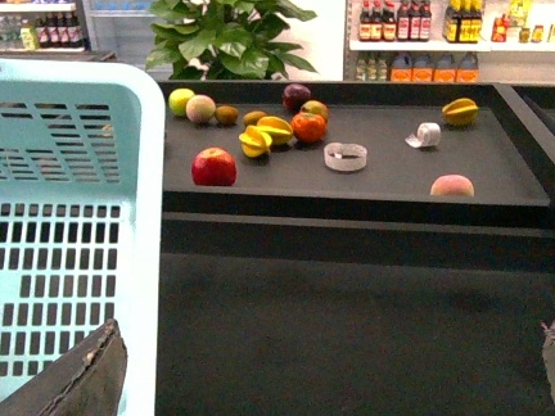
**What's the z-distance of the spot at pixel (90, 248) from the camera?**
50.0 centimetres.

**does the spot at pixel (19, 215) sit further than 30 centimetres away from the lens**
Yep.

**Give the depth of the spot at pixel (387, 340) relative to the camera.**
68.8 centimetres.

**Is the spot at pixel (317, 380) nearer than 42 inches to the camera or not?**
Yep.

